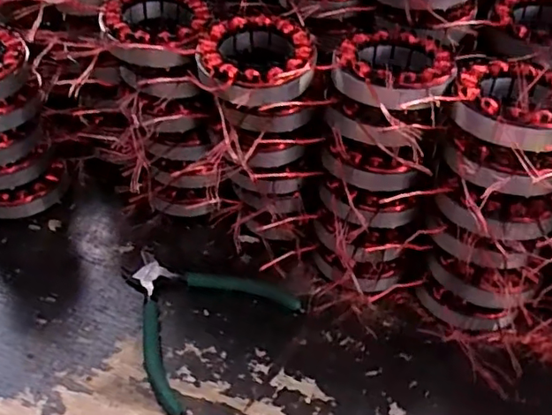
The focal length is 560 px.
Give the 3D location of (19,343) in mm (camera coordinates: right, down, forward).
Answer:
(-197, 104, 435)

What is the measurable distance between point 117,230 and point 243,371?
0.189 meters

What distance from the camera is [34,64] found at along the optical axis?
45.5 cm

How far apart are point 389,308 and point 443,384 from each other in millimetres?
75

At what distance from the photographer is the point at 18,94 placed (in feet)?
1.483

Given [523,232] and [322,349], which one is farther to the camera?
[322,349]

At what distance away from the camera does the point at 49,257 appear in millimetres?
502

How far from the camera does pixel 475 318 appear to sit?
43.5 centimetres

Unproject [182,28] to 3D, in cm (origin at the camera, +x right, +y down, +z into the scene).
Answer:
(-7.1, -13.6, 42.2)

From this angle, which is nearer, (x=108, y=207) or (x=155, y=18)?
(x=155, y=18)

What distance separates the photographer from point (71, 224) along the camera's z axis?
0.529 m

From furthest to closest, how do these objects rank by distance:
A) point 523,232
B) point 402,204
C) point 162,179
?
point 162,179 → point 402,204 → point 523,232

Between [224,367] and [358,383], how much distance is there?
0.327 ft

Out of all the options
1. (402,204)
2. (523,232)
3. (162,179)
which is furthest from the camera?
(162,179)

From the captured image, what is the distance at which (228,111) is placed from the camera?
0.407 metres

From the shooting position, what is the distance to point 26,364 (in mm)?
421

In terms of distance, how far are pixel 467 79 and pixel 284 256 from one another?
0.663ft

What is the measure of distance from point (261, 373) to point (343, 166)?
165 mm

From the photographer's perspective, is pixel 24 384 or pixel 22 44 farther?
pixel 22 44

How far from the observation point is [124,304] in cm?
46.5

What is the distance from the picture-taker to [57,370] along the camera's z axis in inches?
16.53

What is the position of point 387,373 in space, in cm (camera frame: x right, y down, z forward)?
(8.3, 12.4, 42.3)

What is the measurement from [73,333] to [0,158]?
0.541ft
